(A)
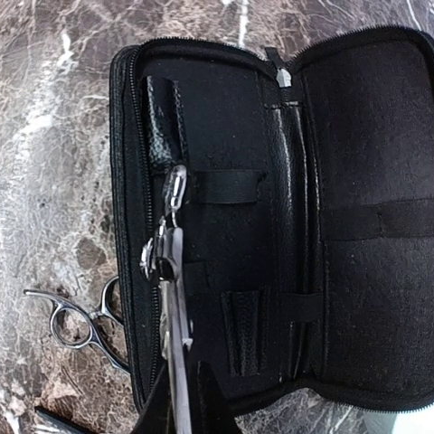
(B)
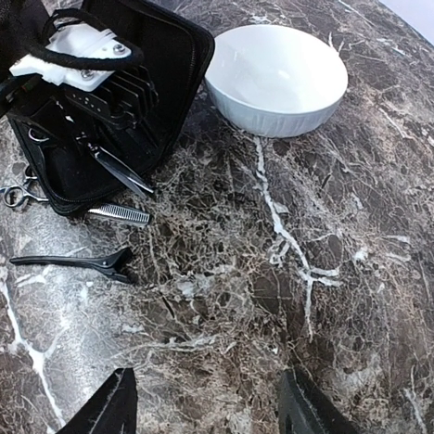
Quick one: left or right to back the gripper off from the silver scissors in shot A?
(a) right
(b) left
(a)
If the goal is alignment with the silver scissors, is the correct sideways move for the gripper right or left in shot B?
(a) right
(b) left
(b)
